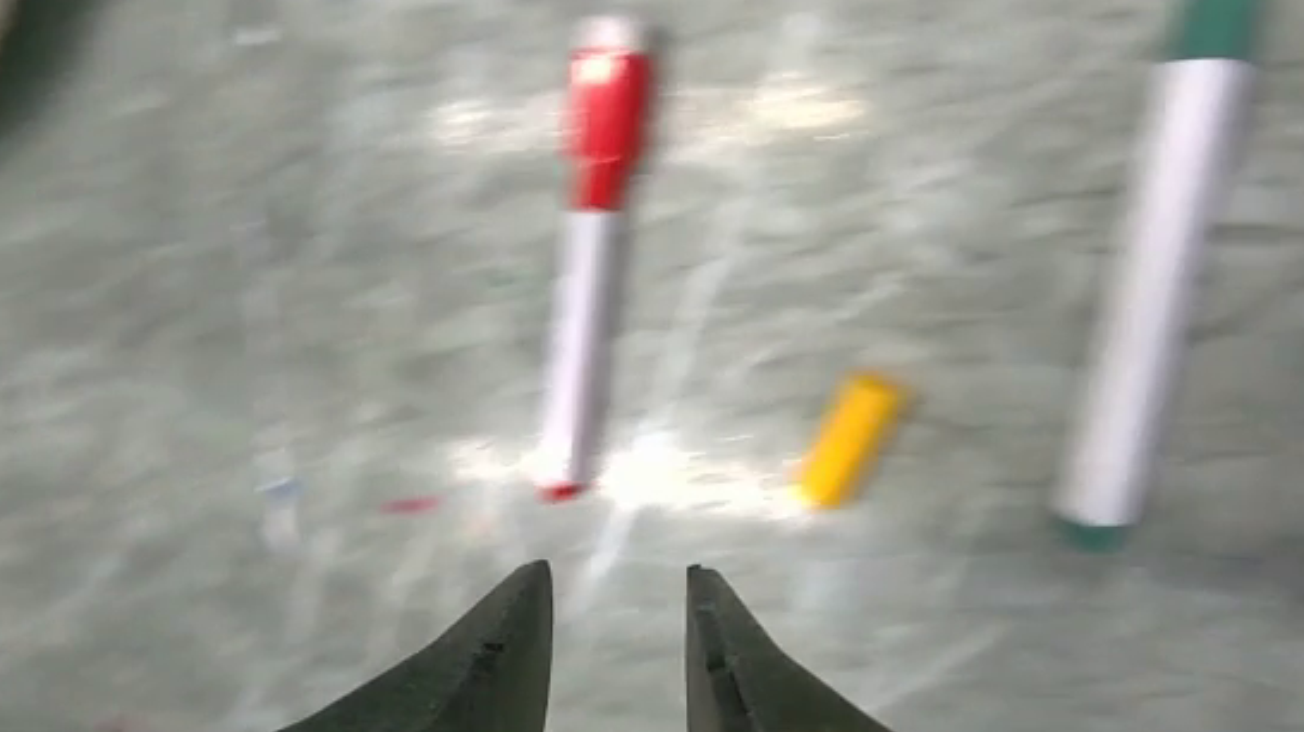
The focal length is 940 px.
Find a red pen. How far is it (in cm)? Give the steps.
Location: (611, 61)
Endpoints: (565, 498), (616, 17)
Size in the image = sqrt((616 - 565)^2 + (498 - 17)^2) = 484 px
Real size: about 11.0 cm
Depth = focal length * real size / size in the image = 940 * 11.0 / 484 = 21.4 cm
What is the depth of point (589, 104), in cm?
20.4
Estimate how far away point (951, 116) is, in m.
0.19
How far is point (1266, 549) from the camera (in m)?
0.18
